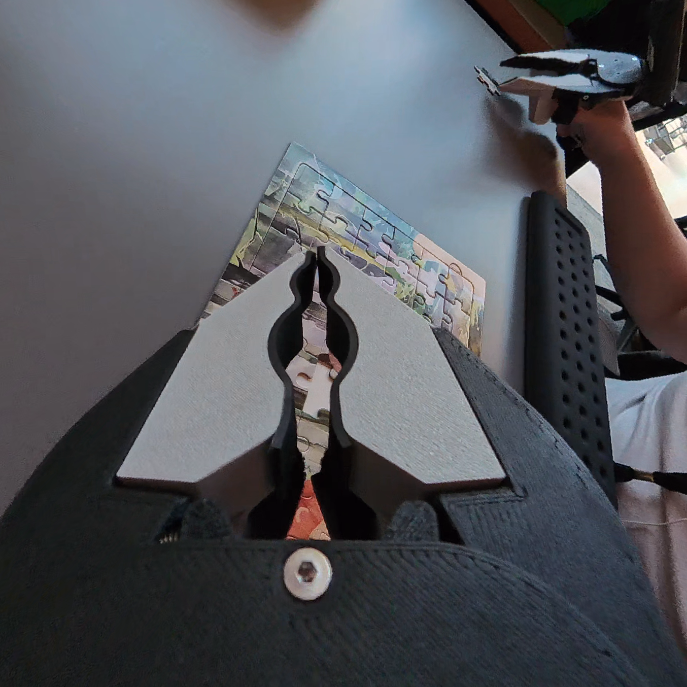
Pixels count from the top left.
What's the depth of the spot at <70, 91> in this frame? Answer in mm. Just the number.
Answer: 204
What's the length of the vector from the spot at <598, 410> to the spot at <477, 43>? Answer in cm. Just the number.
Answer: 50.0
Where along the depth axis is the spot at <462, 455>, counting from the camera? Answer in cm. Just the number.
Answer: 7.2
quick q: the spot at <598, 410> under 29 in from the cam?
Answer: yes
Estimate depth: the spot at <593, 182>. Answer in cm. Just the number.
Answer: 273.6
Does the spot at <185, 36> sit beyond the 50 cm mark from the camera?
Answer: no
